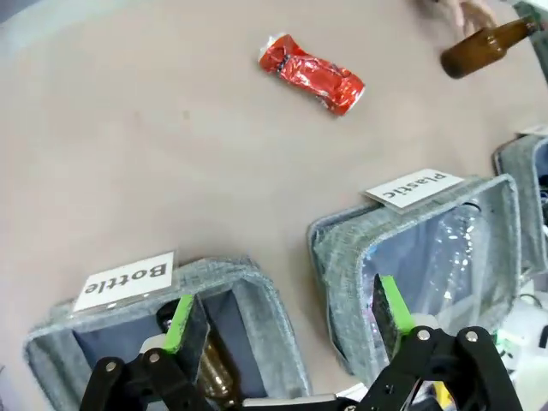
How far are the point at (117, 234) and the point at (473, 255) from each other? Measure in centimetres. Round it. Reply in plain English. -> My estimate is 50 centimetres.
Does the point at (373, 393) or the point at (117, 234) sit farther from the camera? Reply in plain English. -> The point at (117, 234), it's more distant.
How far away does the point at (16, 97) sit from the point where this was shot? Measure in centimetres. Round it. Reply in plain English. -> The point at (16, 97) sits about 29 centimetres away.
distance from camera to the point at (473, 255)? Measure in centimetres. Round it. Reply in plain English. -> Somewhere near 41 centimetres.
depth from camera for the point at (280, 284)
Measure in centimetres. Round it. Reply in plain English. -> The depth is 36 centimetres.
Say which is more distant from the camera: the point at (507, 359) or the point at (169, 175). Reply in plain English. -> The point at (507, 359) is deeper.
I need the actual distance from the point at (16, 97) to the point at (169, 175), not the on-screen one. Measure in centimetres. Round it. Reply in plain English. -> Roughly 25 centimetres in a straight line.
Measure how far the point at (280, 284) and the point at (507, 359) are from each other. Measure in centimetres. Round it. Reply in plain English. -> It's about 74 centimetres.
